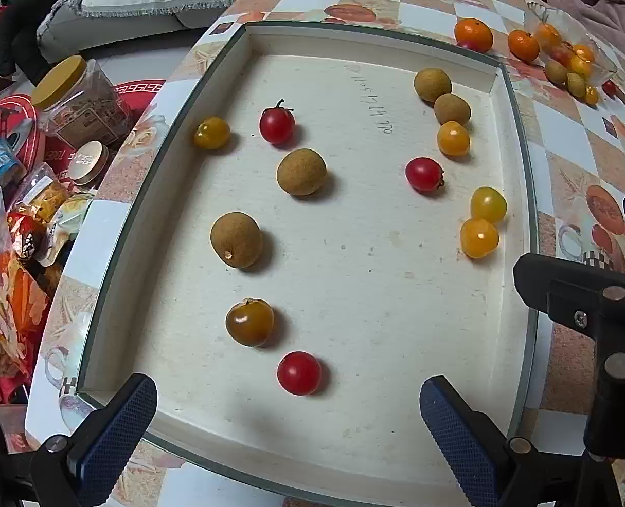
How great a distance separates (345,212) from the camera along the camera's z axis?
0.573 ft

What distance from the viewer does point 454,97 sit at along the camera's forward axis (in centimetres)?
17.8

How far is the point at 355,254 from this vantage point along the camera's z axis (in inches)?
6.55

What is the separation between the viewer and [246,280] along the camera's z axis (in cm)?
16.5

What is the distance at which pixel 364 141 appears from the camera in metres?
0.19

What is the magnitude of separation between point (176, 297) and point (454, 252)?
0.514ft

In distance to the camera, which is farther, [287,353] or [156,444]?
[287,353]

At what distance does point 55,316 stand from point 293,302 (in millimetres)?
172

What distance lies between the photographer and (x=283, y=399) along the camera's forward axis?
143 mm

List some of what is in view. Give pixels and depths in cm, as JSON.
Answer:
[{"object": "stemmed red tomato", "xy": [277, 125], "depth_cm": 17.9}, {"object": "yellow tomato", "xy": [212, 133], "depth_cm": 18.2}, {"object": "brownish tomato", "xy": [249, 322], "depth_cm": 13.7}, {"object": "yellow-lidded jar", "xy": [78, 98], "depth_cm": 33.3}, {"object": "shallow white tray", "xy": [515, 149], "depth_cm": 16.5}]

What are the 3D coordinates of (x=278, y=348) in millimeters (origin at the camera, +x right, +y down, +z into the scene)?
(-17, 47, 152)

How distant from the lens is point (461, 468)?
68 mm

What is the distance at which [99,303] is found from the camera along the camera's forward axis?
132mm

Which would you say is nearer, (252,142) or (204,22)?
(252,142)

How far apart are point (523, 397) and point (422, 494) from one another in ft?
0.22

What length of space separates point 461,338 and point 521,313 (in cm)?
3.5

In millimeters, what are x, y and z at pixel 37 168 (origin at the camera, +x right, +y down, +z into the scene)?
(-472, -167, 386)

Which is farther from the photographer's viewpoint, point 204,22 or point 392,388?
point 204,22
